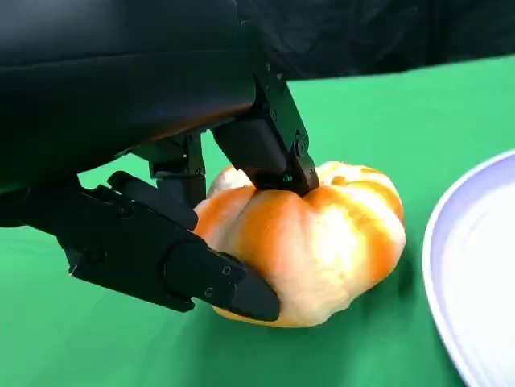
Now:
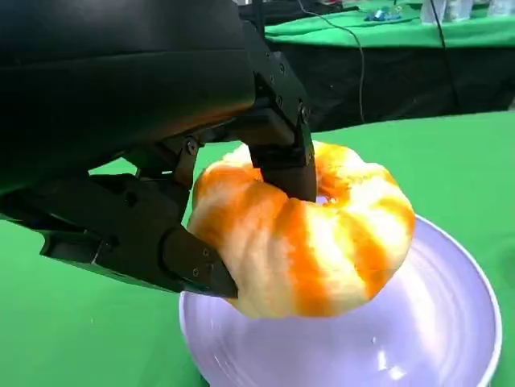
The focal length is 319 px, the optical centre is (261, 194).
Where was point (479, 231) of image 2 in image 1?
out of view
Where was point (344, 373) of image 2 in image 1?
out of view
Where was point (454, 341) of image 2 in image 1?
out of view
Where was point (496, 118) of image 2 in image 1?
out of view
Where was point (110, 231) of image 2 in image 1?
on the gripper
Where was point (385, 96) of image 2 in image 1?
out of view
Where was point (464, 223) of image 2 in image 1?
out of view
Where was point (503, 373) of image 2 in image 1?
out of view
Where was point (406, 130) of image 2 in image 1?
out of view
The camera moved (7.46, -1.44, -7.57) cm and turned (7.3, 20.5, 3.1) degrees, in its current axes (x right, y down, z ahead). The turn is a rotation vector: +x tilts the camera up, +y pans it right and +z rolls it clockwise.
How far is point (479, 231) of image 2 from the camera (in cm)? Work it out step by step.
Match in image 1: out of view, so can't triangulate
Depth: about 27.0 cm
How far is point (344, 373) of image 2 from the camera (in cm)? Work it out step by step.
Match in image 1: out of view, so can't triangulate
Depth: about 18.0 cm
